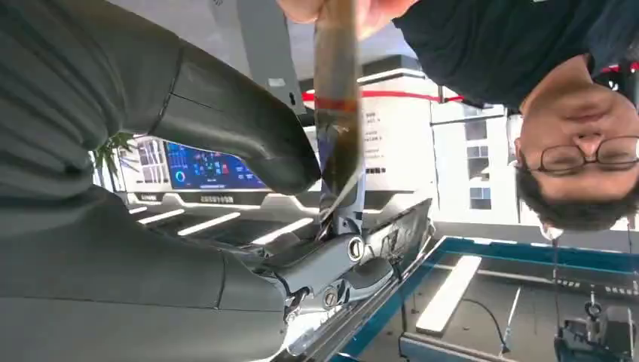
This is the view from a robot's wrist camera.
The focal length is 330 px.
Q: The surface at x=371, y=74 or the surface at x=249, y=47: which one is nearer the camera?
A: the surface at x=249, y=47
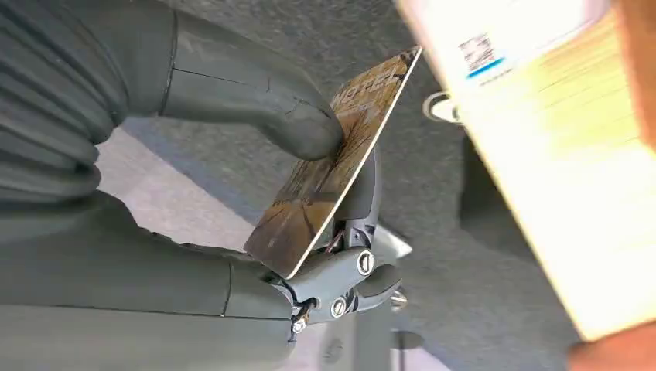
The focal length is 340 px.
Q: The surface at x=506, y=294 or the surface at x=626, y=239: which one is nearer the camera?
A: the surface at x=626, y=239
